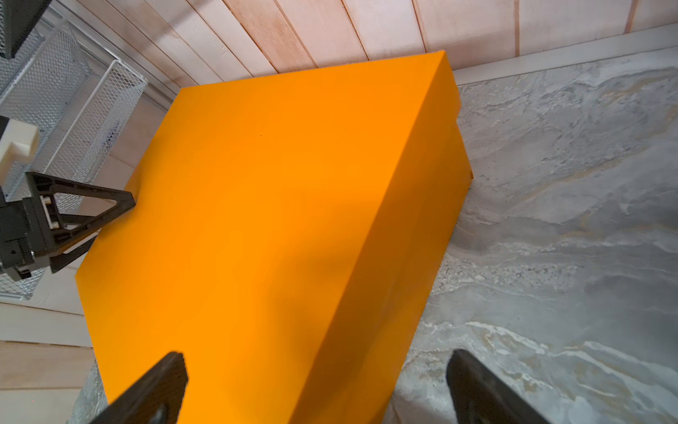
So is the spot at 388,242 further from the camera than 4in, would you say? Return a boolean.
true
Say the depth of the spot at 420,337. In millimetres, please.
206mm
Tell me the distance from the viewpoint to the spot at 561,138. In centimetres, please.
20.8cm
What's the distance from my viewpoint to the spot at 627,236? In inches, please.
6.7in
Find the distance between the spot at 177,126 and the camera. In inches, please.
11.5in
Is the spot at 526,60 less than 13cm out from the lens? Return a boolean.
false
